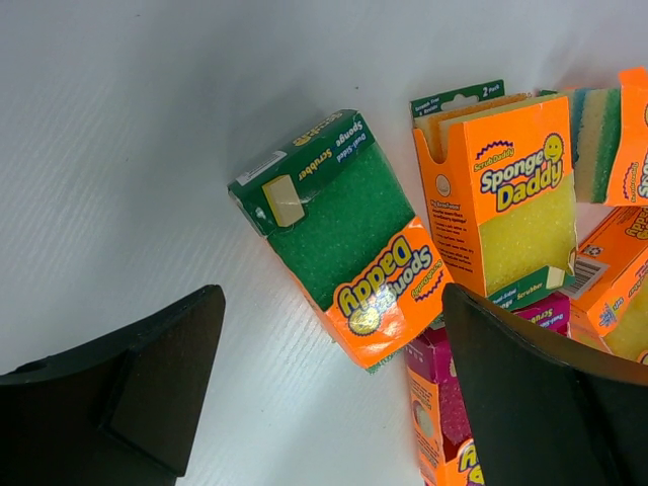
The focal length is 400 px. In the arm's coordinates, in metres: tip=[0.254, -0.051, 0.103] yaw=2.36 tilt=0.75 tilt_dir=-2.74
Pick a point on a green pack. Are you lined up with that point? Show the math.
Green pack: at (344, 224)
Where the gripper would land if lowered vertically: (302, 267)
Gap right in the picture ≈ 0.021 m
Gap up in the picture ≈ 0.020 m
Picture right, in the arm's axes = (cos(yaw), sin(yaw)) = (cos(2.36), sin(2.36)) = (-0.710, 0.704)
Picture up, in the arm's axes = (-sin(yaw), cos(yaw)) = (-0.704, -0.710)
Move = gap right × picture right + gap up × picture up = 0.021 × (-0.710, 0.704) + 0.020 × (-0.704, -0.710) = (-0.029, 0.001) m
Goal = tip + move = (0.254, -0.051) + (-0.029, 0.001) = (0.225, -0.050) m
Length of the move = √((-0.029)² + 0.001²) = 0.029 m
Lined up (within 0.02 m)? 0.029 ≥ 0.02, so no
